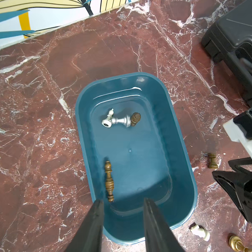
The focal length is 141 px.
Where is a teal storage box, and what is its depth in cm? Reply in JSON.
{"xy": [140, 165], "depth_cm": 28.7}
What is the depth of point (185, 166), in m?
0.24
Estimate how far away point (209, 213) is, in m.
0.29
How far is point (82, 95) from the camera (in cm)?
23.5
